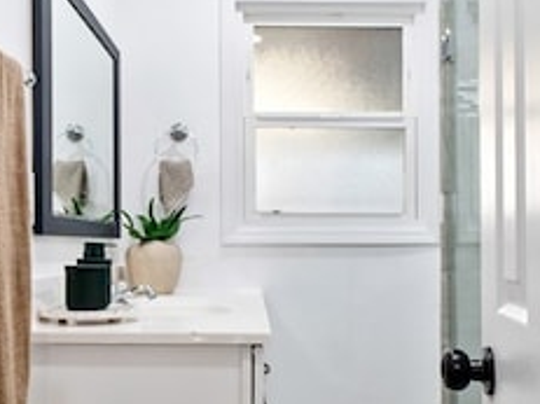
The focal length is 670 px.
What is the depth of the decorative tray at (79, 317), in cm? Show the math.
Edge pixels: (36, 317), (134, 315)
Real size: about 22.4 cm
Size in the image = sqrt((134 - 36)^2 + (317 - 315)^2) = 98 px
Depth = focal length * real size / size in the image = 670 * 22.4 / 98 = 153.1 cm
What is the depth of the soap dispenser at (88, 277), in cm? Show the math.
Edge pixels: (88, 241), (88, 312)
Real size: about 17.0 cm
Size in the image = 312 - 241 = 71 px
Depth = focal length * real size / size in the image = 670 * 17.0 / 71 = 160.4 cm
